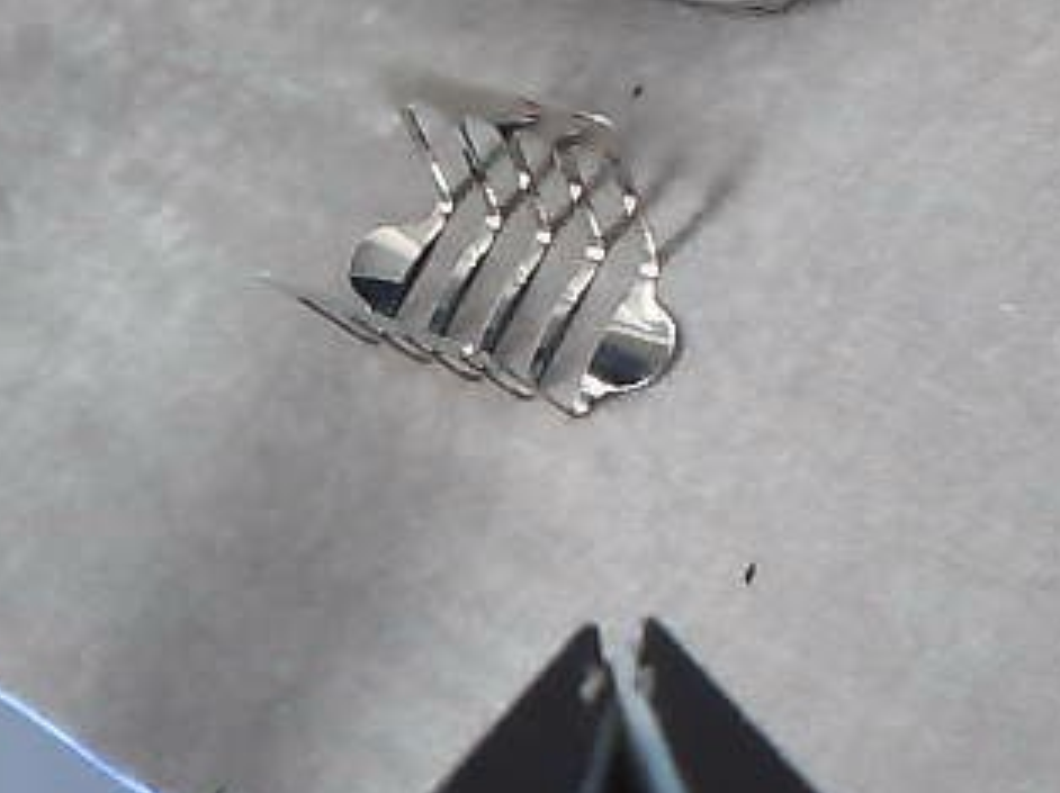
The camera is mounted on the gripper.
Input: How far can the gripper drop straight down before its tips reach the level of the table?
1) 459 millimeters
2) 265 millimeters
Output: 2) 265 millimeters
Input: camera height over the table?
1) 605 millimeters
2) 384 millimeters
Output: 2) 384 millimeters
